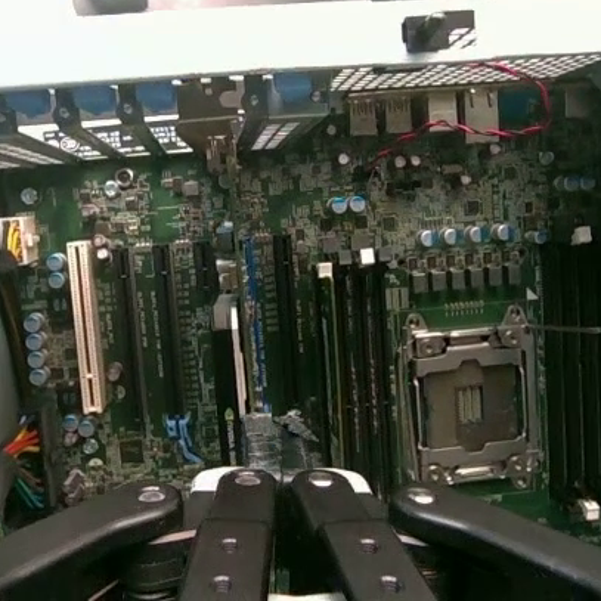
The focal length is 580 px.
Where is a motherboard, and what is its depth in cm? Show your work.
Pixel: (334, 297)
Opposite edges: (23, 315), (578, 324)
Span in the image = √((578 - 23)² + (324 - 315)²) = 555 px
Real span ≈ 29.3 cm
Distance from the camera = focal length × real span / span in the image = 580 × 29.3 / 555 = 30.6 cm
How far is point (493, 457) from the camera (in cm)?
31.3
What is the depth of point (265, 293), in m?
0.302
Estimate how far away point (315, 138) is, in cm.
29.9
